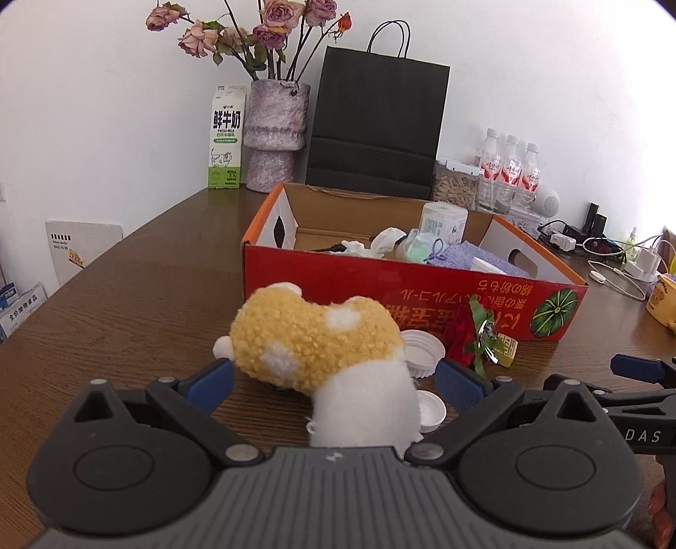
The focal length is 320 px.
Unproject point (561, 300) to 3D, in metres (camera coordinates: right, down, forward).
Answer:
(0.216, 0.017, 0.245)

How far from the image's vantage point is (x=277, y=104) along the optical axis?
20.95 inches

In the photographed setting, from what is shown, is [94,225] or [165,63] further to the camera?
[94,225]

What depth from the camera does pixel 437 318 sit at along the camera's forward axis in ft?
0.807

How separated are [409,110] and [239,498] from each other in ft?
2.100

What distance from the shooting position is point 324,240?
424 millimetres

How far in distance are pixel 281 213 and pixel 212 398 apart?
27.5cm

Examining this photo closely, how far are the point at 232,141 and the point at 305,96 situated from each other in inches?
7.00

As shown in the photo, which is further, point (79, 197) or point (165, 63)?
point (79, 197)

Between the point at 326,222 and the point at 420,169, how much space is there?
0.279 meters

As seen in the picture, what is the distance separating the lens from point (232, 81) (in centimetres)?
60.6

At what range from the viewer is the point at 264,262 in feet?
0.704

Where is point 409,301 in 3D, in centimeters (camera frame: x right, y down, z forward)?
(5.6, 1.4, 23.6)

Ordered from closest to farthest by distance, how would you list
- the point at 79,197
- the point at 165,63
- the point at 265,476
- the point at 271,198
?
the point at 265,476 < the point at 271,198 < the point at 165,63 < the point at 79,197

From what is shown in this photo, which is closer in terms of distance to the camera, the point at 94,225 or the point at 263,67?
the point at 263,67

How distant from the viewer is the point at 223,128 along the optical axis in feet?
1.891

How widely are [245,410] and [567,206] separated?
36.79 inches

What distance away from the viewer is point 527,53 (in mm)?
521

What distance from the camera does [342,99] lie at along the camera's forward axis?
0.538 metres

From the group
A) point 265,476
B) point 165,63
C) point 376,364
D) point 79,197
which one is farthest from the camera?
point 79,197

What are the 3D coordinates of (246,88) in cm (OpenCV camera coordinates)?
(-20.5, -45.0, 61.2)

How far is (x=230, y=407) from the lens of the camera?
0.176 metres

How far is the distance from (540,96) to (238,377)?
88.0cm
